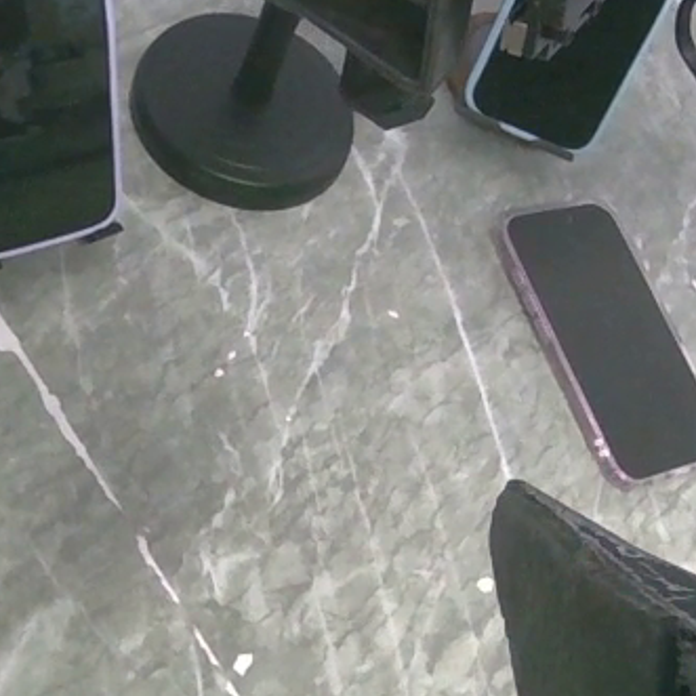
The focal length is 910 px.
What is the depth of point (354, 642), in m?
0.361
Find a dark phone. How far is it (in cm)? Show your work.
Pixel: (615, 339)
Endpoints: (541, 208), (672, 470)
Size in pixels = sqrt((672 - 541)^2 + (470 - 208)^2) = 293 px
Real size: about 14.6 cm
Depth = focal length * real size / size in pixels = 910 * 14.6 / 293 = 45.3 cm
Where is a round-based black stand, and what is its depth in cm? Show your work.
Pixel: (217, 125)
Endpoints: (138, 65), (345, 159)
Size in pixels = sqrt((345 - 138)^2 + (159 - 65)^2) = 227 px
Real size: about 10.9 cm
Depth = focal length * real size / size in pixels = 910 * 10.9 / 227 = 43.7 cm
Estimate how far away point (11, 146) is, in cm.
33.6
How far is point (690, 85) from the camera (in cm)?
56.8
